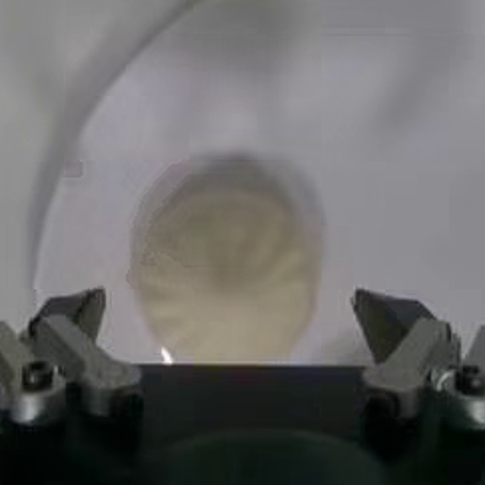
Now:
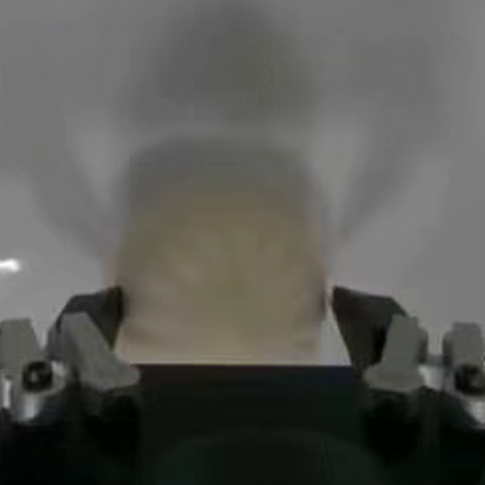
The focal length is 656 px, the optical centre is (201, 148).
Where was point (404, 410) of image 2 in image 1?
on the gripper
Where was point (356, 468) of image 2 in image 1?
on the gripper
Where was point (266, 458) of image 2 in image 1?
on the gripper
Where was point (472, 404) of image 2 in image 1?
on the gripper
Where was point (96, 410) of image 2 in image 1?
on the gripper
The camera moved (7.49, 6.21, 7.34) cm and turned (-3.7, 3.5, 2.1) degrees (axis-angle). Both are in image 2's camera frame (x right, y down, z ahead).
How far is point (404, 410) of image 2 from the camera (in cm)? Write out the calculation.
In image 1: it moves with the camera, so can't triangulate
Depth by eye ≈ 14.6 cm
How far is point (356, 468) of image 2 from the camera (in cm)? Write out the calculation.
In image 1: it moves with the camera, so can't triangulate
Depth by eye ≈ 12.6 cm
